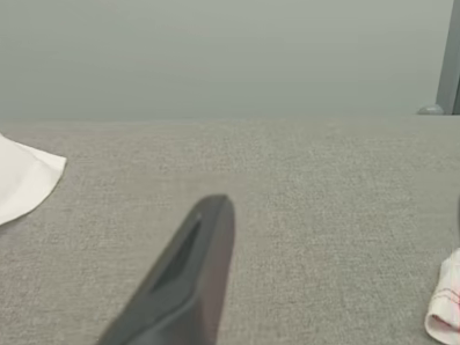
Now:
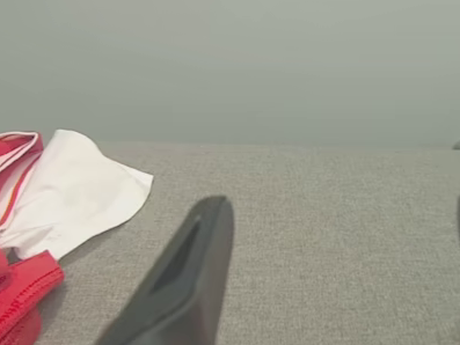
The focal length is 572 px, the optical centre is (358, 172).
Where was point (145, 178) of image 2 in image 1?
[56, 162]
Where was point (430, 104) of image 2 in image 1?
[389, 69]
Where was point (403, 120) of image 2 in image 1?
[362, 88]
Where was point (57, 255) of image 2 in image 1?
out of view
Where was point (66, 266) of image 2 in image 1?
out of view
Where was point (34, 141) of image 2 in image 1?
out of view
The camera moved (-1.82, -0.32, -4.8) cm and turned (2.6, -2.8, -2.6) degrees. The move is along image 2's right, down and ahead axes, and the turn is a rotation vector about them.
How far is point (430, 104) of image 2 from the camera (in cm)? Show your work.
Same point in image 1: (389, 69)
Lens distortion: small
With the camera's turn undone = (389, 69) rotated by (-2.6, 2.8, 2.6) degrees = (421, 97)
Parallax in x = 421 - 430 = -9 px, too small to triangulate
Depth ~ 81.1 cm
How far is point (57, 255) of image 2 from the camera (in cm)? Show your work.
Same point in image 1: out of view, so can't triangulate
Depth ~ 32.3 cm
